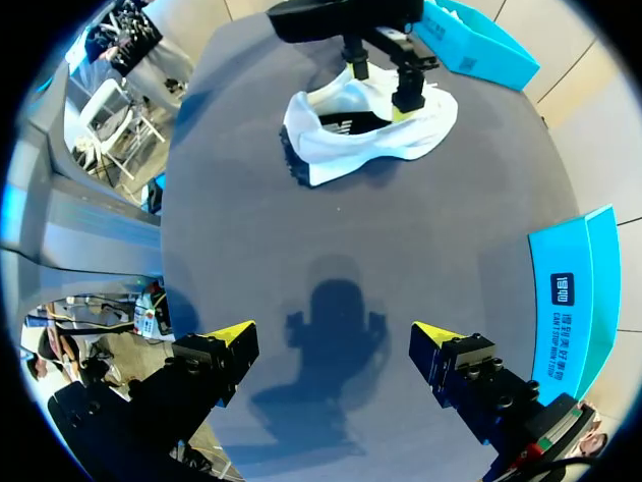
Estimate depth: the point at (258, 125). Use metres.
0.318 m

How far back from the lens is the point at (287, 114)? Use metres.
0.205 m

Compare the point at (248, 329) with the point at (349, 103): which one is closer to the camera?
the point at (248, 329)

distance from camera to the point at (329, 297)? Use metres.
0.268 m

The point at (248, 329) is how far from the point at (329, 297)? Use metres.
0.178 m

